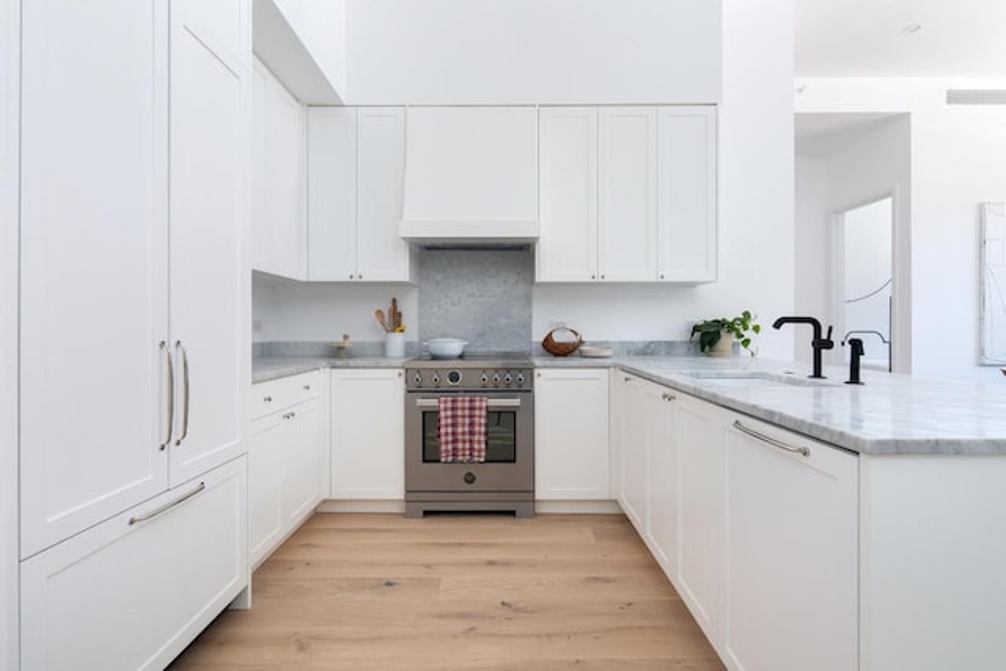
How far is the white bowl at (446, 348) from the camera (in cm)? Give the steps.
Edges: (426, 344), (466, 344)
Physical size ~ 25.4 cm
Size in the image = 466 - 426 = 40 px
Focal length ~ 520 px
Depth = focal length * physical size / size in the image = 520 * 25.4 / 40 = 330.2 cm
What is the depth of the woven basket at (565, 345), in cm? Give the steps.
Edges: (541, 342), (583, 341)
Physical size ~ 27.5 cm
Size in the image = sqrt((583 - 541)**2 + (342 - 341)**2) = 42 px
Depth = focal length * physical size / size in the image = 520 * 27.5 / 42 = 340.5 cm
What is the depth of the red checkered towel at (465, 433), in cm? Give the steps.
Edges: (462, 395), (462, 463)
Physical size ~ 37.8 cm
Size in the image = 463 - 395 = 68 px
Depth = focal length * physical size / size in the image = 520 * 37.8 / 68 = 289.1 cm
